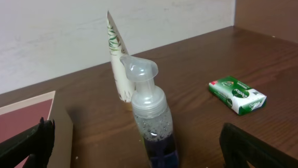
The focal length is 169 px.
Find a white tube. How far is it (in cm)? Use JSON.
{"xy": [118, 59], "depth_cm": 31.2}
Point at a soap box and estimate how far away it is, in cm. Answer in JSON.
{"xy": [238, 95], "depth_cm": 30.5}
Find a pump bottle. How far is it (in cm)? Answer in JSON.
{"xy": [151, 116], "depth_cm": 18.1}
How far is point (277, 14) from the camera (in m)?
0.51
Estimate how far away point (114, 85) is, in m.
0.48
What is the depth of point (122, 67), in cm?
32.1
